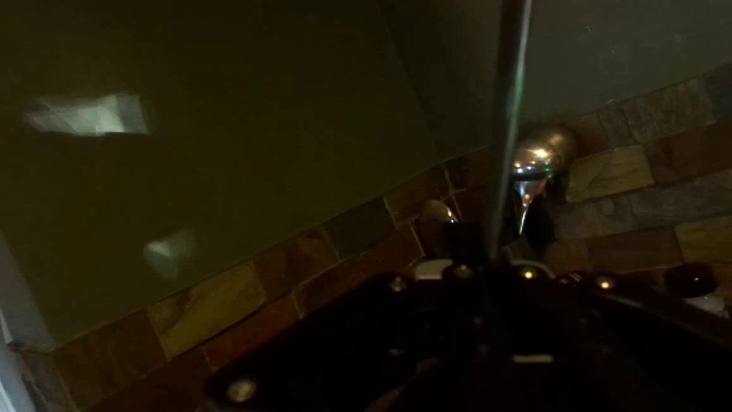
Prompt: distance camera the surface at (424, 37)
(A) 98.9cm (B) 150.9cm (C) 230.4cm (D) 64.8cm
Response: D

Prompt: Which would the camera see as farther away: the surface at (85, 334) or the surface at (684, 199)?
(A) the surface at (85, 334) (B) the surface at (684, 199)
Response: B

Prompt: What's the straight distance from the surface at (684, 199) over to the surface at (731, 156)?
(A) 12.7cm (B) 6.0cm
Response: B

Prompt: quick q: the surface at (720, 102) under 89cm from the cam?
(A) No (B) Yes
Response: B

